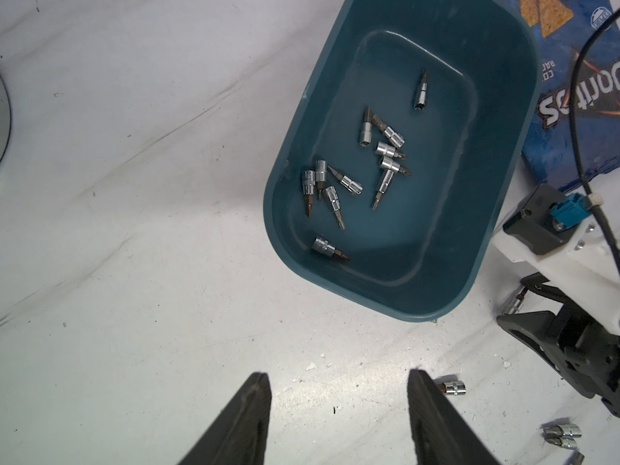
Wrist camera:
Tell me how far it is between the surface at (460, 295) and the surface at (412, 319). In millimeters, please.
about 39 millimeters
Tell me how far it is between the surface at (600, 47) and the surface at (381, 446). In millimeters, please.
about 438 millimeters
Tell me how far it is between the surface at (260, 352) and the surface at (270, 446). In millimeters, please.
about 78 millimeters
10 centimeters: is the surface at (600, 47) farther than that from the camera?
yes
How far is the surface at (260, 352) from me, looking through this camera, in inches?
about 9 inches
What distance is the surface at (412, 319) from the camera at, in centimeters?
about 18 centimeters
